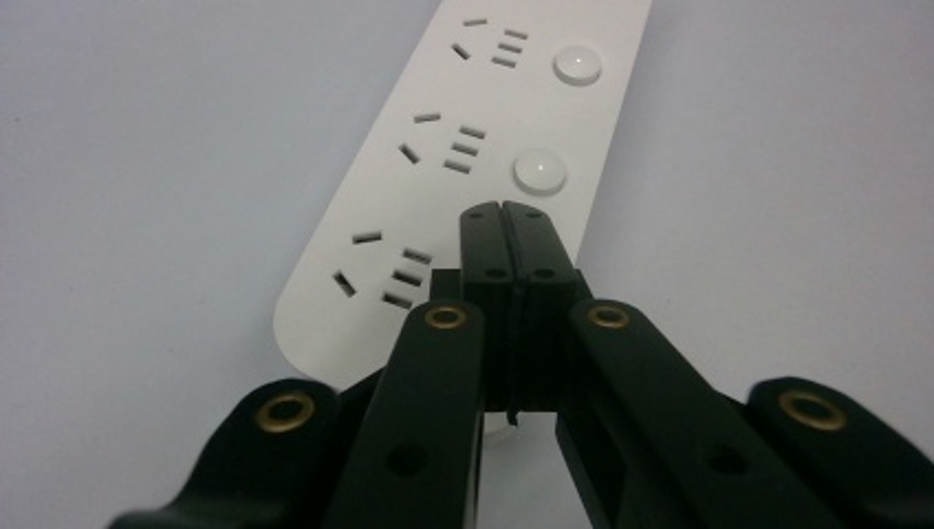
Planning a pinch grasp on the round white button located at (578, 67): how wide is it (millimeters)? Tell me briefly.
15 mm, roughly.
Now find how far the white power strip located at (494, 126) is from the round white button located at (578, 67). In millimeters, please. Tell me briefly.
Roughly 35 mm in a straight line.
